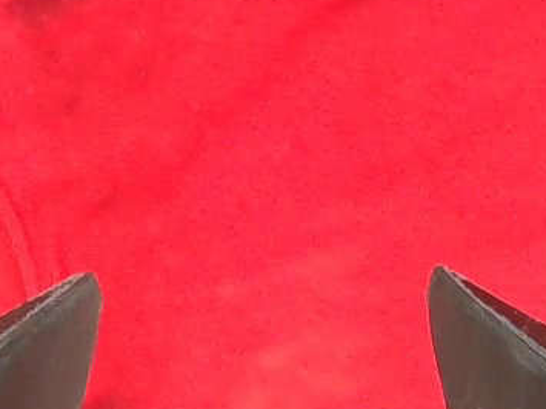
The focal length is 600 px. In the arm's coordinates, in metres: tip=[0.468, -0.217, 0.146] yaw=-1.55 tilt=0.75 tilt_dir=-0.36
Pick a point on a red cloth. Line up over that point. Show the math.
Red cloth: at (256, 83)
Spot straight below the gripper: (172, 205)
Error right in the picture ~ 0.037 m
Error up in the picture ~ 0.052 m
Picture right, in the arm's axes = (cos(yaw), sin(yaw)) = (cos(-1.55), sin(-1.55)) = (0.021, -1.000)
Picture up, in the arm's axes = (-sin(yaw), cos(yaw)) = (1.000, 0.021)
Move = error right * picture right + error up * picture up = 0.037 * (0.021, -1.000) + 0.052 * (1.000, 0.021) = (0.053, -0.036) m
Goal = tip + move = (0.468, -0.217) + (0.053, -0.036) = (0.521, -0.253) m
Distance to move = sqrt(0.053**2 + (-0.036)**2) = 0.064 m
Already lined up (within 0.02 m)? 0.064 >= 0.02, so no
